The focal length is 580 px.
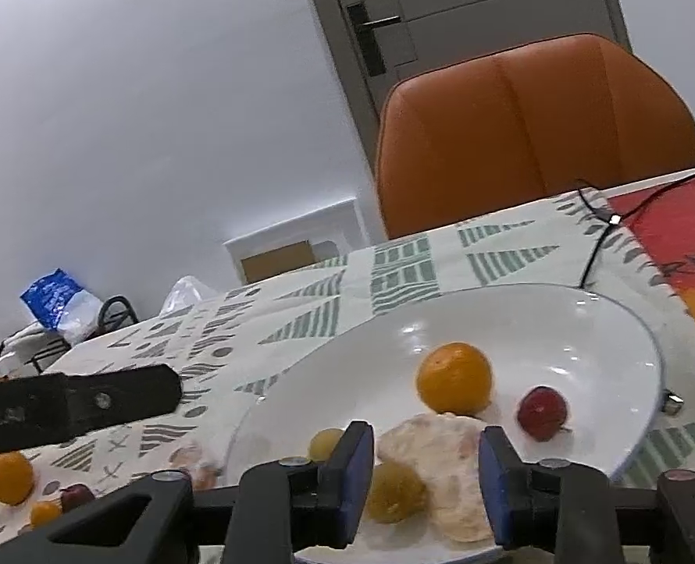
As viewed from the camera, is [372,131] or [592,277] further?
[372,131]

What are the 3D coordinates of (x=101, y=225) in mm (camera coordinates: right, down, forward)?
(-905, -209, 1995)

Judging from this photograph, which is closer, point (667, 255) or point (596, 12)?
point (667, 255)

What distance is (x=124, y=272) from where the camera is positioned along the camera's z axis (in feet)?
6.722

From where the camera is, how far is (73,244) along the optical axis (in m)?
2.036

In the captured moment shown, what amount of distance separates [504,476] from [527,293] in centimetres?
23.3

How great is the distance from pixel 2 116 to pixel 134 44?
0.642 metres

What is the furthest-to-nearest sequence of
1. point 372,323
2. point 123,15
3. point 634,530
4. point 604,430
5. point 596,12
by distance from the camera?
1. point 123,15
2. point 596,12
3. point 372,323
4. point 604,430
5. point 634,530

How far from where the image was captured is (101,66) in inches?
70.10

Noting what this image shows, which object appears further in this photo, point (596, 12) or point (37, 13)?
point (37, 13)

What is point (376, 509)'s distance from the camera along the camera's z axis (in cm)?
22.9

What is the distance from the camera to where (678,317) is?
0.273 metres

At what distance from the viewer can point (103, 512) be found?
3.09 inches

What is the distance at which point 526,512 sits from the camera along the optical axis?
0.284 ft

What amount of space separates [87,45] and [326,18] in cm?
84.2

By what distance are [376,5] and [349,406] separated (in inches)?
62.00

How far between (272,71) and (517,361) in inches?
63.82

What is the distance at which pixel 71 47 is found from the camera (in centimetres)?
176.5

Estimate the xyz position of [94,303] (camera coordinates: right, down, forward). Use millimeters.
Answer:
(-940, 75, 2011)

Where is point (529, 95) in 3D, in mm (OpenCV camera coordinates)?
(267, -282, 813)

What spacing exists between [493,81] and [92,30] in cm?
153.8

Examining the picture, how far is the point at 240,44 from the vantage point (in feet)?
5.600

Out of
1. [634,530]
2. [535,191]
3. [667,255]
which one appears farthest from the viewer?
[535,191]
